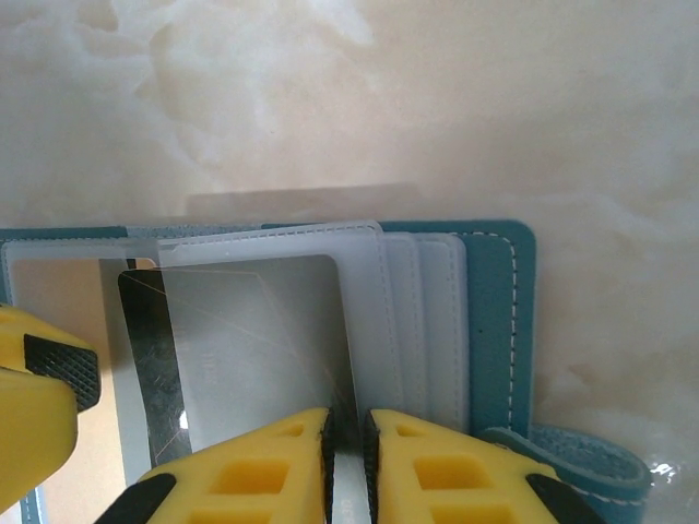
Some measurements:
### Tell me how far into the scene the marbled tabletop at 437,109 sits, measured from the camera. Give it in meters.
0.085

### Tell me how far into the scene the spot at pixel 10,292 sits, measured from the camera. Give it in meters.
0.127

### Tell me how far into the scene the blue-grey soft folding card holder at 497,328 sits, measured from the camera. Give it in meters.
0.081

### Tell me how far into the scene the silvery-grey flat plastic card at 262,338 sits, measured from the camera. Give it in meters.
0.094

### Tell me how far into the scene the spot at pixel 299,203 sits, measured from the camera. Give it in meters.
0.099

### Tell me how far into the scene the spot at pixel 485,235 sits, measured from the camera. Give it in meters.
0.080

### In three-dimensional space, how far apart are the marbled tabletop at 437,109 and the spot at pixel 683,480 (meters)?
0.084

